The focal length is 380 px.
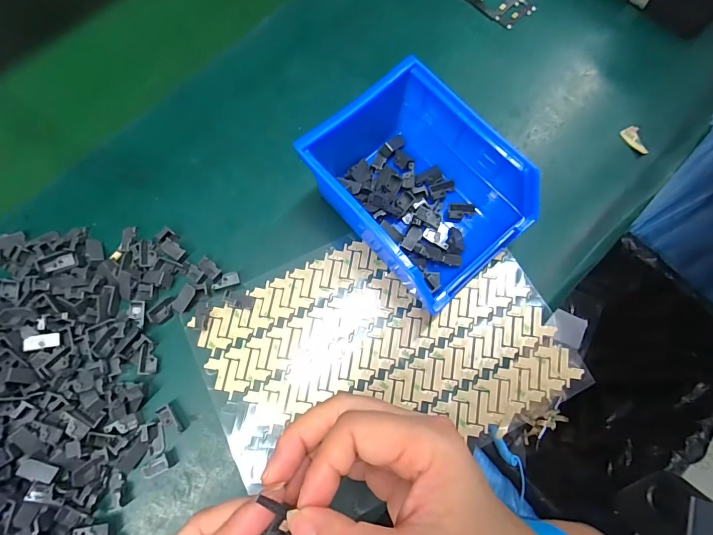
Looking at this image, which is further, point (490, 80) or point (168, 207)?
point (490, 80)

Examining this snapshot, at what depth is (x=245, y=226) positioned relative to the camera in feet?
1.009

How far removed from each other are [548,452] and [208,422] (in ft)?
1.805

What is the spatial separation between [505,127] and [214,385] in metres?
0.319

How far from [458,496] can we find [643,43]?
0.425 metres

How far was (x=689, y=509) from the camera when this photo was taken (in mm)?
154

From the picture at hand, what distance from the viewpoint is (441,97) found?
0.255 meters

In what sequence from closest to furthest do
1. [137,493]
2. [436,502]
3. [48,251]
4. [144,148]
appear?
[436,502]
[137,493]
[48,251]
[144,148]

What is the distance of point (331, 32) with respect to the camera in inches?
13.43

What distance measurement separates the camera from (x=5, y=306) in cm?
27.5

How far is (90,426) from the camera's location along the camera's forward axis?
0.263 m

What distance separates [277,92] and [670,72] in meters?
0.354

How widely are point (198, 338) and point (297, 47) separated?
262 mm

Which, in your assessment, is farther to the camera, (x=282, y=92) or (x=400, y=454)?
(x=282, y=92)

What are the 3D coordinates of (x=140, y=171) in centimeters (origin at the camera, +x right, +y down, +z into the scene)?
(-18.2, -8.1, 32.2)

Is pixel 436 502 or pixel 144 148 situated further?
pixel 144 148

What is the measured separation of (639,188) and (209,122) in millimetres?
364

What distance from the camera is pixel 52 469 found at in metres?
0.250

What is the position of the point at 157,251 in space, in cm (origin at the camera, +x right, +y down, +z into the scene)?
(-15.6, -1.3, 30.0)

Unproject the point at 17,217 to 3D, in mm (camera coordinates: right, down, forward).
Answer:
(-276, -40, 312)

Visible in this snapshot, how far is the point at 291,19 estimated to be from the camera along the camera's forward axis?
347 millimetres

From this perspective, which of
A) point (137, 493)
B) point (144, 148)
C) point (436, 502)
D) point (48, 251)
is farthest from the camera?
point (144, 148)

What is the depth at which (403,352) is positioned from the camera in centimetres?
28.6
